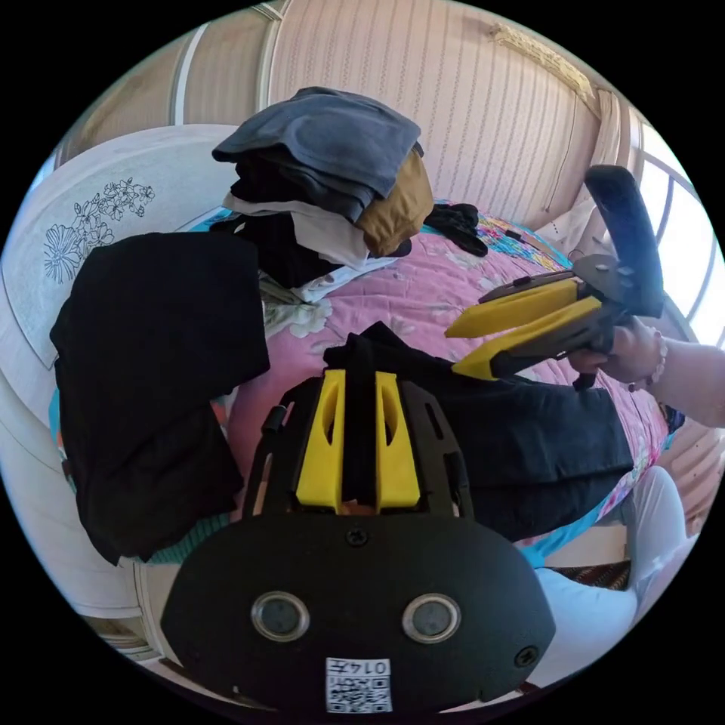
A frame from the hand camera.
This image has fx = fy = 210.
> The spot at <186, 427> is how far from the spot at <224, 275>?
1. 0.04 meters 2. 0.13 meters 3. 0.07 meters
2. 0.13 meters
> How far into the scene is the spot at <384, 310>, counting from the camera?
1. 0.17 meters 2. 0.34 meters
2. 0.34 meters
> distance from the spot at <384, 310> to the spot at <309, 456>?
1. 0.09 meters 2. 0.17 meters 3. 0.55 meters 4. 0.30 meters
4. 0.30 meters
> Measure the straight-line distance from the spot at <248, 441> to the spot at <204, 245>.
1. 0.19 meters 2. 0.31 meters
1. 0.19 meters
